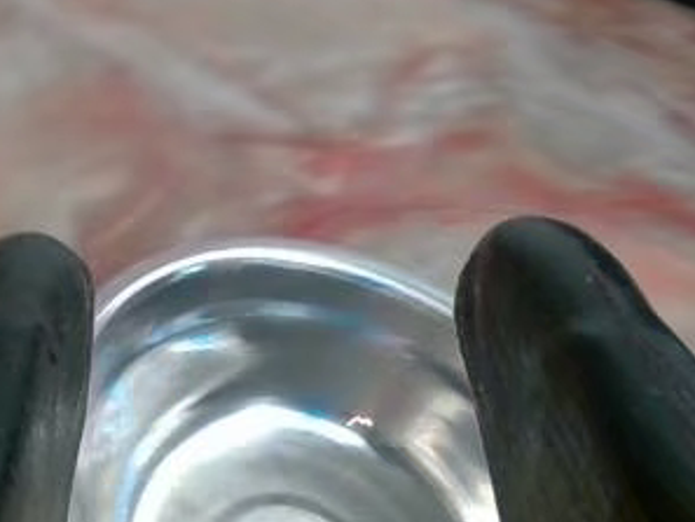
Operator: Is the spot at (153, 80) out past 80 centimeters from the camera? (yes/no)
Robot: No.
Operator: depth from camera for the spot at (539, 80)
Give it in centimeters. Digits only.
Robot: 56.7
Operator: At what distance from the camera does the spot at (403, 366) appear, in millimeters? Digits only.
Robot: 268
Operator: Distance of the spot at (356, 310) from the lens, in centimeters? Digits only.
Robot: 26.2
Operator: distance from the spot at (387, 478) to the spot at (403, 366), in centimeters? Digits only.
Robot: 3.2
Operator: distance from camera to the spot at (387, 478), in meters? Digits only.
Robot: 0.270
